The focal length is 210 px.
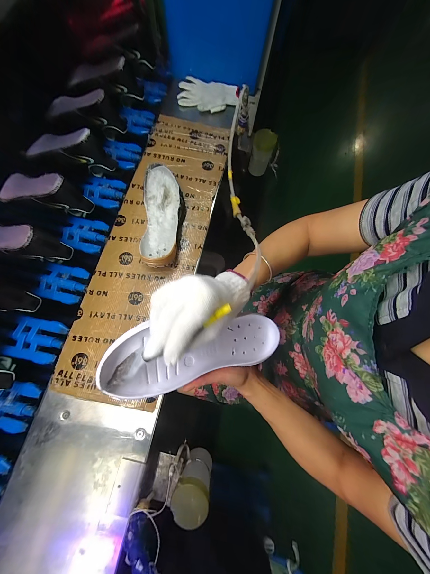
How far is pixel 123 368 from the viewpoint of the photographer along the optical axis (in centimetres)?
25.4

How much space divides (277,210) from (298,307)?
733 millimetres

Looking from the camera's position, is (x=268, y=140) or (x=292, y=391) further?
(x=268, y=140)

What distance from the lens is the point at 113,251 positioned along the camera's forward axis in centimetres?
50.9

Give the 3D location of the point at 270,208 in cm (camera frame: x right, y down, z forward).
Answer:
(27.0, -38.1, 101.9)

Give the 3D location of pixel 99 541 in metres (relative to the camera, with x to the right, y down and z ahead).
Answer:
(-0.204, 0.449, 0.368)

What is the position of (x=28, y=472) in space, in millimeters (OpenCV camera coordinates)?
(-350, 347, 391)

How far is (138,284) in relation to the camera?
489mm

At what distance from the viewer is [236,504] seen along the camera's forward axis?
799 mm

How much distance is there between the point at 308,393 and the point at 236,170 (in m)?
0.757

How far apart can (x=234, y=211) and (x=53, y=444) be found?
0.588 meters

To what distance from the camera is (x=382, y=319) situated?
219mm

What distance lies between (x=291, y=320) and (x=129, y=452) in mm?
417

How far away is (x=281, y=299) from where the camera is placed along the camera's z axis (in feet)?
1.666

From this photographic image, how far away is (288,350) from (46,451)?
0.509 metres

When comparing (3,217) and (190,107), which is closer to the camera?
(3,217)

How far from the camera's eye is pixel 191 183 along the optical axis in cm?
57.2

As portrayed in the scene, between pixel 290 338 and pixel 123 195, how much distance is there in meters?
0.580

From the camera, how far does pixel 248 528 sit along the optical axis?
0.731 m

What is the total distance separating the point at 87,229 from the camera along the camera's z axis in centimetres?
56.6

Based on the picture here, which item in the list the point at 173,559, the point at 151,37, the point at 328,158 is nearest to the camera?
the point at 173,559

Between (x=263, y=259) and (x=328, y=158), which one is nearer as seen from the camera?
(x=263, y=259)

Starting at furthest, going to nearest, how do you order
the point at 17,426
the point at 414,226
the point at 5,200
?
1. the point at 5,200
2. the point at 17,426
3. the point at 414,226
